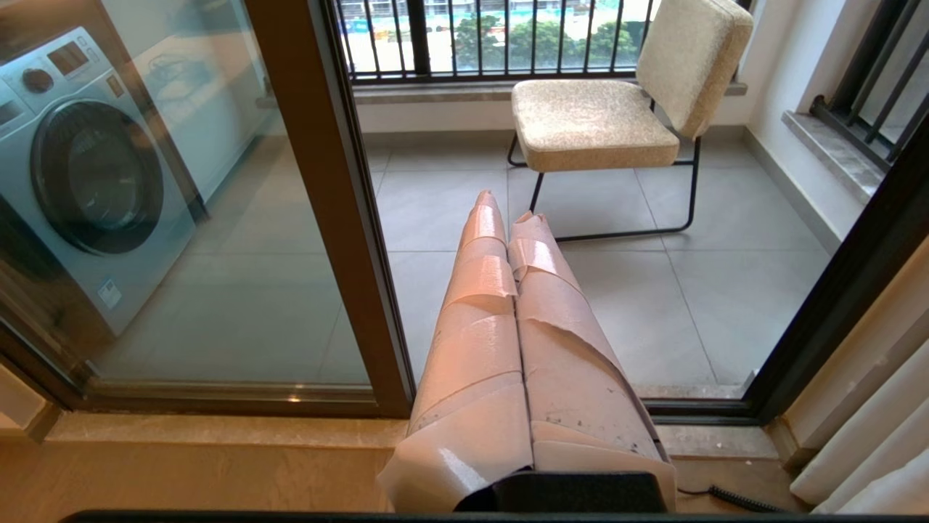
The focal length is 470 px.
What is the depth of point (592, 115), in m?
1.74
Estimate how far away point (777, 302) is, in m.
1.59
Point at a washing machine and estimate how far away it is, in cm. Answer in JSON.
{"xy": [88, 186], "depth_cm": 82.1}
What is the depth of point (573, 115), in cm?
174.4
